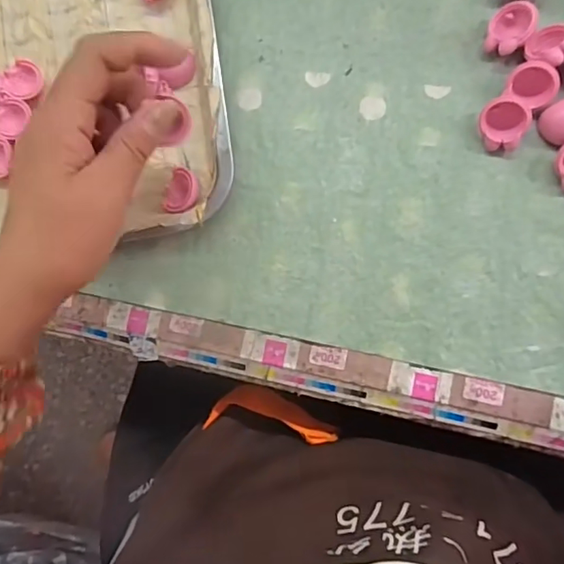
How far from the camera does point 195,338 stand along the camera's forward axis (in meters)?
0.353

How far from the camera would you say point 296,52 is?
0.359 m

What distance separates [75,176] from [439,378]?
9.61 inches

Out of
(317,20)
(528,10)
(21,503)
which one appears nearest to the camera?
(528,10)

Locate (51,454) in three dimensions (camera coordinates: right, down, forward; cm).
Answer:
(-50.5, 37.4, 114.6)

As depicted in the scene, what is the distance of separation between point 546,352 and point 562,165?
0.115 meters

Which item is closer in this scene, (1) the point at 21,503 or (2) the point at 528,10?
(2) the point at 528,10

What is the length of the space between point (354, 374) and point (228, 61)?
0.232 meters

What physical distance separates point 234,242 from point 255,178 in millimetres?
46

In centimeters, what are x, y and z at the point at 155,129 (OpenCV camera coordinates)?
(-6.8, -8.2, 27.3)

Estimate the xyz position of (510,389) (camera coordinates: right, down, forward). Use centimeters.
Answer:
(13.8, 6.4, 33.4)

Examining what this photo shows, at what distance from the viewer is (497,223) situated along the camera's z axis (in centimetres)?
34.0

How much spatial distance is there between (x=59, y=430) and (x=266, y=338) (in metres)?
0.969

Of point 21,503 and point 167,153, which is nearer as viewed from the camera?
point 167,153

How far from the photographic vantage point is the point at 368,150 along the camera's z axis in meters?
0.350

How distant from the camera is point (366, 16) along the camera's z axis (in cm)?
35.5

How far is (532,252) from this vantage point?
33.7cm

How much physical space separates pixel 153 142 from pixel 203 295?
11.6cm

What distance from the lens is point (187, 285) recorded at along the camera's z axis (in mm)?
353

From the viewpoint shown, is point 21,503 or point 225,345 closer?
point 225,345

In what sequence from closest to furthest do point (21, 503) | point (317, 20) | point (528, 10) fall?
point (528, 10) → point (317, 20) → point (21, 503)

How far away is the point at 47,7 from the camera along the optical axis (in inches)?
14.85

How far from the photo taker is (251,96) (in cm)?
35.9
